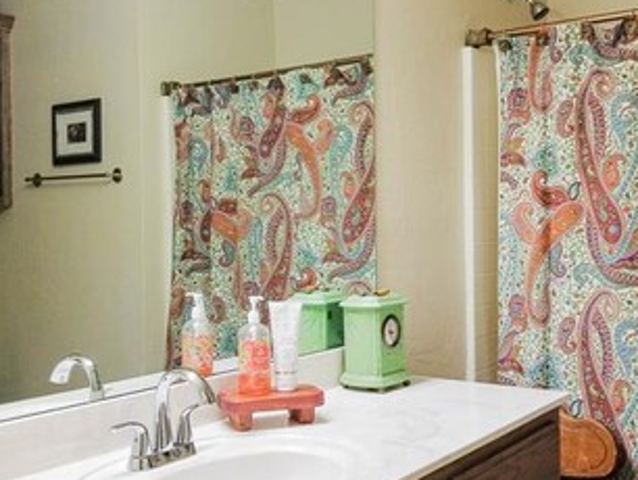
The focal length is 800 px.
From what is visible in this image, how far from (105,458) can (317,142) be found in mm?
953

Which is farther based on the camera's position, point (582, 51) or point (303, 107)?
point (582, 51)

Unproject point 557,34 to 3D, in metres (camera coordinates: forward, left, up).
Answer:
(2.43, -0.73, 0.63)

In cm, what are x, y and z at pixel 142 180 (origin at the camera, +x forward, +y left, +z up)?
(166, 36, 12)

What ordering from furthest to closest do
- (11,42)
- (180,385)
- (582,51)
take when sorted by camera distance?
(582,51) → (180,385) → (11,42)

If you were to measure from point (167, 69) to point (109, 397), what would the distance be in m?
0.68

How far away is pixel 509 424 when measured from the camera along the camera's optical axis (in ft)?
5.40

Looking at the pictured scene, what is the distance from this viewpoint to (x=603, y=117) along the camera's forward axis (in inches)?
93.1

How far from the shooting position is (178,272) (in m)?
1.72

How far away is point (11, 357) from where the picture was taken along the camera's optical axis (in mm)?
1385

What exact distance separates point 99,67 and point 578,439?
1710mm

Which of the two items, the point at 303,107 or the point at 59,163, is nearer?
the point at 59,163

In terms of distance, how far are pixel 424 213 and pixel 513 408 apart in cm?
77

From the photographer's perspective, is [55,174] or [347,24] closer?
[55,174]

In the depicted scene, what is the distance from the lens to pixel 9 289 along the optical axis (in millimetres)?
1386

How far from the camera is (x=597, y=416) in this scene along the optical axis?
2401 mm

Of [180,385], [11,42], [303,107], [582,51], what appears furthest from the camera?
[582,51]

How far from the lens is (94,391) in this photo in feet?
4.86

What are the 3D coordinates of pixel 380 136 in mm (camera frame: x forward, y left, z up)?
(2200, -169, 283)

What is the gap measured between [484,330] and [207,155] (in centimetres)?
122

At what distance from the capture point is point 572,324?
7.94ft

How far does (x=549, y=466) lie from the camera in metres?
1.84

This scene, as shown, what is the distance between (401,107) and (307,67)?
374mm
